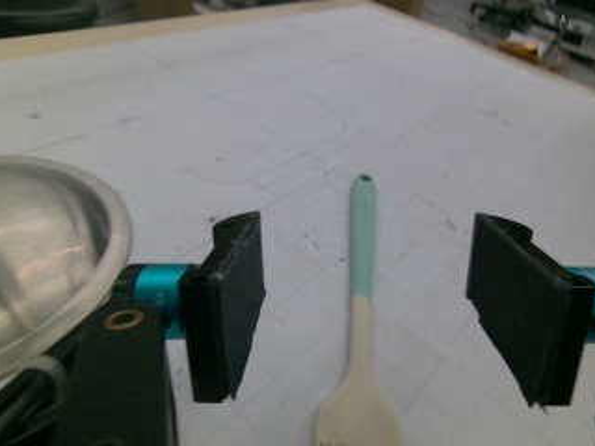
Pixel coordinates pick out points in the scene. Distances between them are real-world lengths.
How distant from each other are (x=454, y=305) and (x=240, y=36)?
373 mm

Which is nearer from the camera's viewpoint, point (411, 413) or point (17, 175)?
point (411, 413)

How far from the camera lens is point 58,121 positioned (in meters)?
0.283

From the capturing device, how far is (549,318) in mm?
67

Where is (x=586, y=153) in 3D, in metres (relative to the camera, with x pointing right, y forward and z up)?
(0.268, 0.353, 0.065)

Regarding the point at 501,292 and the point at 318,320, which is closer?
the point at 501,292

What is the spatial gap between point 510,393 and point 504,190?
16.5 centimetres

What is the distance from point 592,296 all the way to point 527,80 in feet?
1.662

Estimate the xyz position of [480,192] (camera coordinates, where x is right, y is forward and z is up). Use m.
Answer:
(0.133, 0.283, 0.022)

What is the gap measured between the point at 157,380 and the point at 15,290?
0.527 ft

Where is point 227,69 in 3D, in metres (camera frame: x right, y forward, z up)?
(-0.063, 0.377, 0.141)

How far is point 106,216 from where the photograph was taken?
21.9 centimetres

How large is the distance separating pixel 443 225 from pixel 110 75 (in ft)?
0.946

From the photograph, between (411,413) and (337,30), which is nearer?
(411,413)

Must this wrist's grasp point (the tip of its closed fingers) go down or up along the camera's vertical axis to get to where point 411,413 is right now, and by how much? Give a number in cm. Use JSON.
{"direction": "down", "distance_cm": 7.0}

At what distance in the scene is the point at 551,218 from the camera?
27.1cm

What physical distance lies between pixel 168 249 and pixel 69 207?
2.31 inches

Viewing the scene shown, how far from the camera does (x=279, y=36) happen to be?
0.462 m

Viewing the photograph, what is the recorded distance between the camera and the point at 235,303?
78mm

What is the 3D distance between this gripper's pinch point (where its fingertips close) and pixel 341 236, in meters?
0.119

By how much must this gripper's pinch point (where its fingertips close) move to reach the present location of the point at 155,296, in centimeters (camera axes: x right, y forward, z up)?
(-4.4, -3.5, -0.6)

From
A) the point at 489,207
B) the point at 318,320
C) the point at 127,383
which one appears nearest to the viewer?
the point at 127,383

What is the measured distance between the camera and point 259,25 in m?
0.479

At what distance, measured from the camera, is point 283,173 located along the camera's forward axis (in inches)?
10.62

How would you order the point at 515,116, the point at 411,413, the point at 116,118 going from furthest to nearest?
the point at 515,116 → the point at 116,118 → the point at 411,413

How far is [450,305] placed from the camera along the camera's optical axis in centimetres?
20.4

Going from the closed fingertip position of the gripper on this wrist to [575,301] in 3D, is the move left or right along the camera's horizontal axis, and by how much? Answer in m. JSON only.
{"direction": "right", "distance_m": 0.028}
